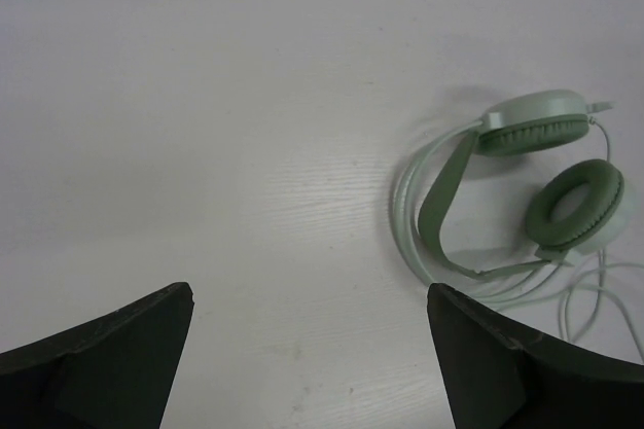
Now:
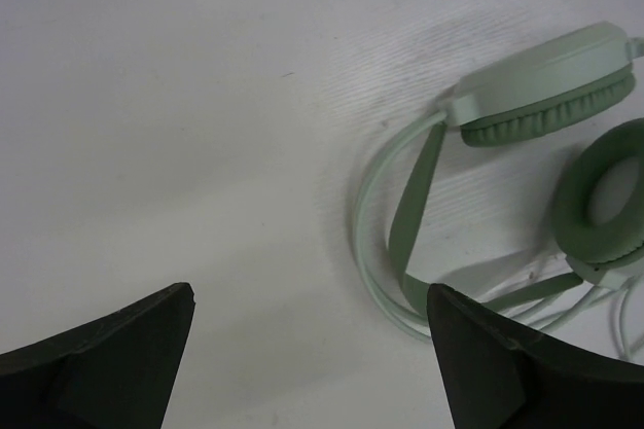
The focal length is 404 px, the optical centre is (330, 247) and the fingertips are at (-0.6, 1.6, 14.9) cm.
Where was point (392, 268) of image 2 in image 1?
[421, 238]
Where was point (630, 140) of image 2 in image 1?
[585, 171]
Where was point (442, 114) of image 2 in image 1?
[479, 122]
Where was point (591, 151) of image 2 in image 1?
[556, 179]
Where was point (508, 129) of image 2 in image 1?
[522, 134]
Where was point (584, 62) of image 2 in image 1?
[568, 102]
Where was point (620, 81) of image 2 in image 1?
[584, 121]
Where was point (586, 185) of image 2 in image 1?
[552, 201]
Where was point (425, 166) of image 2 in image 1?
[458, 161]
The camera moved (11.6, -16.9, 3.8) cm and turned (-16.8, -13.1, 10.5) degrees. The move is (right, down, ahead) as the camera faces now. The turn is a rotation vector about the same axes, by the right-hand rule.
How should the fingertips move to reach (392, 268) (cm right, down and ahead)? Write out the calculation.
Same point in image 1: (421, 238)
Lens distortion: small
Without the rotation = (421, 238) rotated by (16.8, 13.1, -10.5) degrees = (519, 80)
Disparity in y = 80 - 268 = -188 px
Pixels from centre = 80 - 247 = -167 px
Depth = (focal length * move down - pixels from centre * move ahead) / disparity = (404 * (-16.9) - (-167) * 3.8) / (-188) = (-6827.6 - (-634.6)) / (-188) = -6193 / (-188) = 32.9 cm
Right of the camera = (x - centre x) * depth / focal length = (392 - 330) * 32.9 / 404 = 5.0 cm
Down from the camera = (y - centre y) * depth / focal length = (268 - 247) * 32.9 / 404 = 1.7 cm
From the fingertips = (right, down, depth) - fingertips = (5.0, 1.7, 32.9) - (-0.6, 1.6, 14.9) = (5.6, 0.1, 18.0) cm
Is that point where the fingertips would close? no
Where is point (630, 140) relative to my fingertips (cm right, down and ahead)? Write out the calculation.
Same point in image 1: (585, 171)
Lens distortion: small
Without the rotation = (585, 171) rotated by (16.8, 13.1, -10.5) degrees = (754, -73)
Disparity in y = -73 - 140 = -213 px
Pixels from centre = -73 - 247 = -320 px
Depth = (focal length * move down - pixels from centre * move ahead) / disparity = (404 * (-16.9) - (-320) * 3.8) / (-213) = (-6827.6 - (-1216)) / (-213) = -5611.6 / (-213) = 26.3 cm
Right of the camera: about 19.8 cm
Down from the camera: about -7.1 cm
From the fingertips = (right, down, depth) - fingertips = (19.8, -7.1, 26.3) - (-0.6, 1.6, 14.9) = (20.4, -8.7, 11.4) cm
Is that point where the fingertips would close? no
